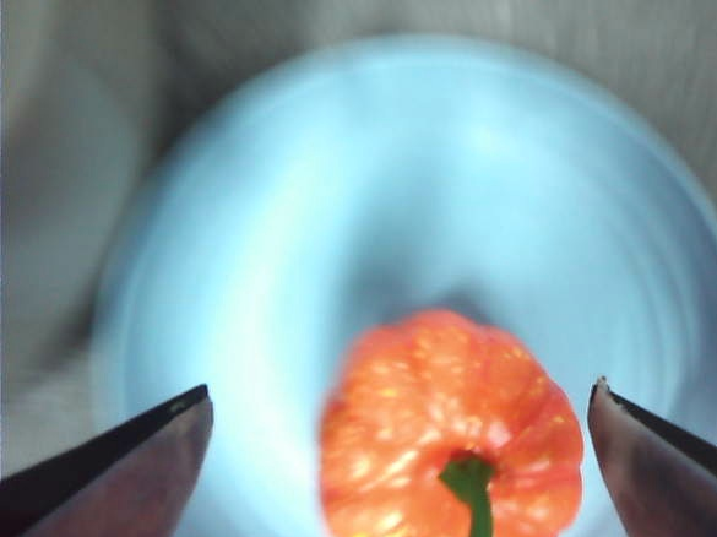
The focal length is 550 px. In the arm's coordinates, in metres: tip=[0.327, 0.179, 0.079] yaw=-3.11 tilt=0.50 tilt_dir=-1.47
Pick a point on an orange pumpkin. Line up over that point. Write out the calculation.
Orange pumpkin: at (450, 435)
Spot straight below the gripper: (402, 397)
Offset right in the picture ~ 0.012 m
Offset up in the picture ~ -0.009 m
Picture right, in the arm's axes = (cos(yaw), sin(yaw)) = (cos(-3.11), sin(-3.11)) = (-1.000, -0.032)
Picture up, in the arm's axes = (-sin(yaw), cos(yaw)) = (0.032, -1.000)
Move = offset right * picture right + offset up * picture up = 0.012 * (-1.000, -0.032) + (-0.009) * (0.032, -1.000) = (-0.012, 0.009) m
Goal = tip + move = (0.327, 0.179) + (-0.012, 0.009) = (0.315, 0.188) m
Length of the move = sqrt((-0.012)**2 + 0.009**2) = 0.015 m
Lined up before moving (within 0.02 m)? 0.015 < 0.02, so yes
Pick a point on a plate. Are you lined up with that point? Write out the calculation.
Plate: at (383, 178)
Spot straight below the gripper: (402, 397)
Offset right in the picture ~ -0.010 m
Offset up in the picture ~ 0.073 m
Picture right, in the arm's axes = (cos(yaw), sin(yaw)) = (cos(-3.11), sin(-3.11)) = (-1.000, -0.032)
Picture up, in the arm's axes = (-sin(yaw), cos(yaw)) = (0.032, -1.000)
Move = offset right * picture right + offset up * picture up = -0.010 * (-1.000, -0.032) + 0.073 * (0.032, -1.000) = (0.012, -0.073) m
Goal = tip + move = (0.327, 0.179) + (0.012, -0.073) = (0.339, 0.106) m
Length of the move = sqrt(0.012**2 + (-0.073)**2) = 0.074 m
Lined up (within 0.02 m)? 0.074 >= 0.02, so no
